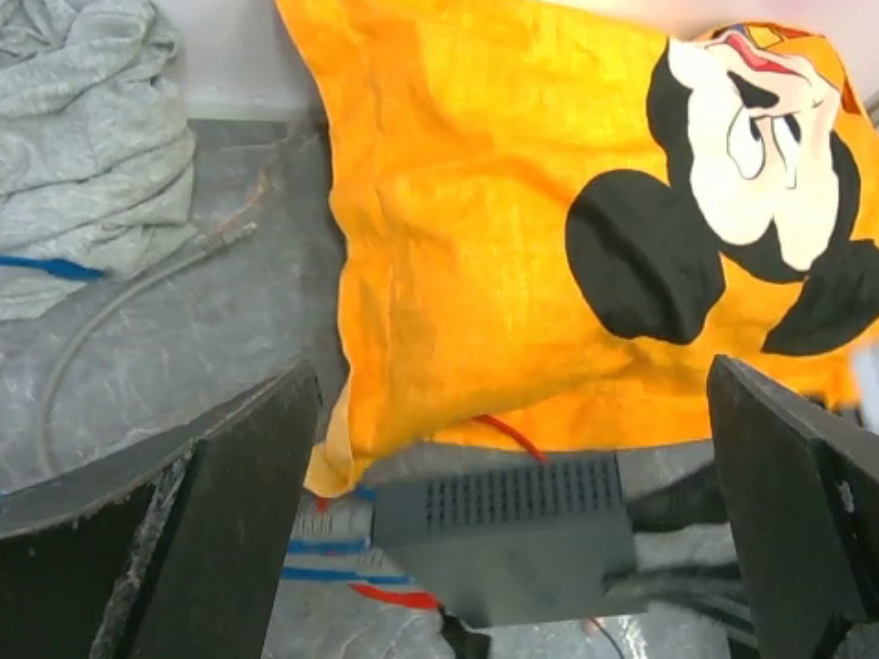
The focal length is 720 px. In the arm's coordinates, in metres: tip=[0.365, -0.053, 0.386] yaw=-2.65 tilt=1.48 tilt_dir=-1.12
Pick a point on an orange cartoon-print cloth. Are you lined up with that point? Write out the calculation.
Orange cartoon-print cloth: pixel (588, 206)
Spot straight below the gripper: (276, 633)
Gap right in the picture: about 0.141 m
Gap up in the picture: about 0.255 m
Picture right, in the arm's axes = (cos(yaw), sin(yaw)) = (cos(-2.65), sin(-2.65)) = (-0.882, -0.472)
Picture up, in the arm's axes = (-sin(yaw), cos(yaw)) = (0.472, -0.882)
Move = gap right * picture right + gap up * picture up = 0.141 * (-0.882, -0.472) + 0.255 * (0.472, -0.882) = (-0.004, -0.291) m
Goal = tip + move = (0.365, -0.053) + (-0.004, -0.291) = (0.361, -0.344) m
Distance to move = sqrt((-0.004)^2 + (-0.291)^2) = 0.291 m
Lined up (within 0.02 m)? 0.291 >= 0.02, so no
